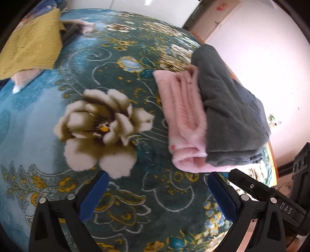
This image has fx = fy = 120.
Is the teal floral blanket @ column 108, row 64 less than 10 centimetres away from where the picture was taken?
No

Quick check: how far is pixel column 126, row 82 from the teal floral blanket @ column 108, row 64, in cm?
~8.7 centimetres

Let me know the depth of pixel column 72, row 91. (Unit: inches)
~6.8 inches

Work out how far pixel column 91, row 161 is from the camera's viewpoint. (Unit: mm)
~143 millimetres

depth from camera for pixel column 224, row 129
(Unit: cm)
~12.5 centimetres

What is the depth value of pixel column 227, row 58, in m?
~1.520 metres

